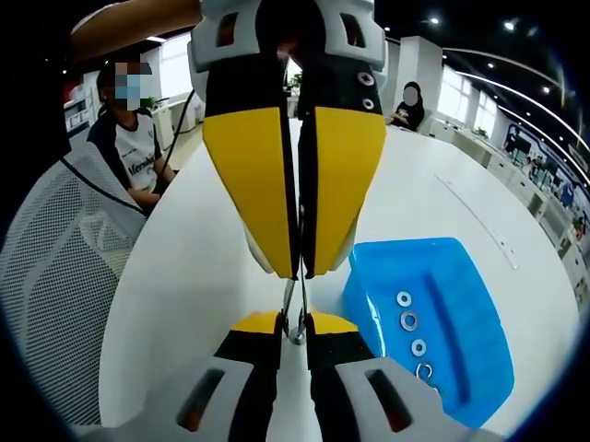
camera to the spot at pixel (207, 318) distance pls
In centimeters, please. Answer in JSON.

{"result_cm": 13.7}

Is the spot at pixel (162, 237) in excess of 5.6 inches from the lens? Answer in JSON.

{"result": true}

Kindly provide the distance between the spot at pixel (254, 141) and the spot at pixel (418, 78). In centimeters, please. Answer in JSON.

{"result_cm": 448.5}

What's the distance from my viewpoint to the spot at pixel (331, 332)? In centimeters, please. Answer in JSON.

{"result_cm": 7.9}

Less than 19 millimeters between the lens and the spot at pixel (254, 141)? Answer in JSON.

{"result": false}

